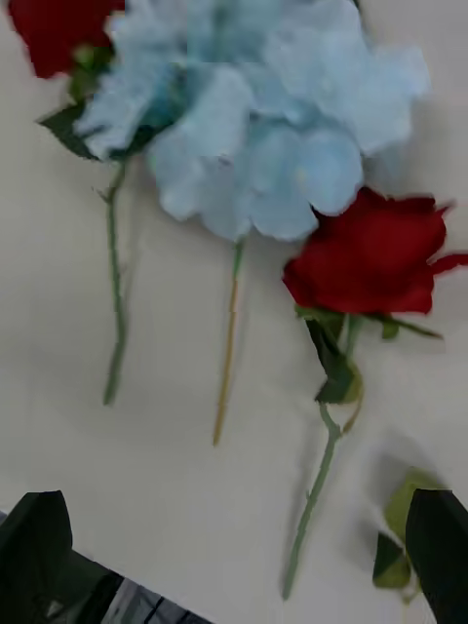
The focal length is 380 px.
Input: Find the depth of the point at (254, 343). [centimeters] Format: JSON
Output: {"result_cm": 26.7}
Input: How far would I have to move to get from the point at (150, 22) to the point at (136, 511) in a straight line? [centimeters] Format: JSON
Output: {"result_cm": 35.3}
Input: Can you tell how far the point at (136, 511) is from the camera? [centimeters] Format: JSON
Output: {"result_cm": 33.7}
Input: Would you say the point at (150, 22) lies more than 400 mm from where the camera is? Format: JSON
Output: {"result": false}
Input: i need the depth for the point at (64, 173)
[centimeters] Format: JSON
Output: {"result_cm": 29.1}
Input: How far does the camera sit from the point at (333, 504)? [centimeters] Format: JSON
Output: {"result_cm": 27.1}
